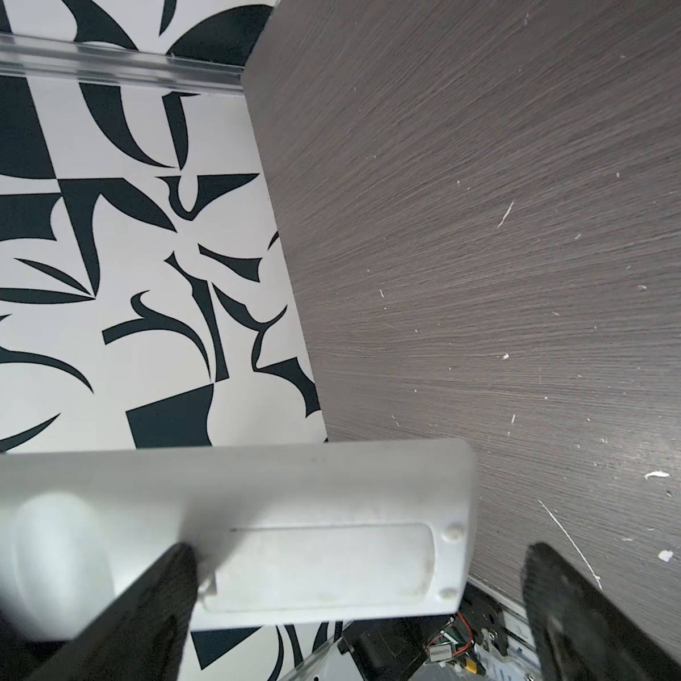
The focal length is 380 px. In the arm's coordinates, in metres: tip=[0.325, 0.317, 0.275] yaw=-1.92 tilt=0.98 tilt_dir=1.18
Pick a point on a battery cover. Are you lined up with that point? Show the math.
Battery cover: pixel (319, 566)
Going straight down, the gripper lands at: (367, 555)
Gap right in the image ≈ -0.006 m
Gap up in the image ≈ -0.003 m
Image right, in the arm's axes = (cos(yaw), sin(yaw)) = (cos(-1.92), sin(-1.92)) = (-0.342, -0.940)
Image up, in the arm's axes = (-sin(yaw), cos(yaw)) = (0.940, -0.342)
Move = gap right · image right + gap up · image up = -0.006 · (-0.342, -0.940) + (-0.003) · (0.940, -0.342) = (-0.001, 0.007) m
New position = tip + move = (0.325, 0.317) + (-0.001, 0.007) = (0.324, 0.324) m
Length of the move = √((-0.001)² + 0.007²) = 0.007 m
Lined up (within 0.02 m)? 0.007 < 0.02, so yes
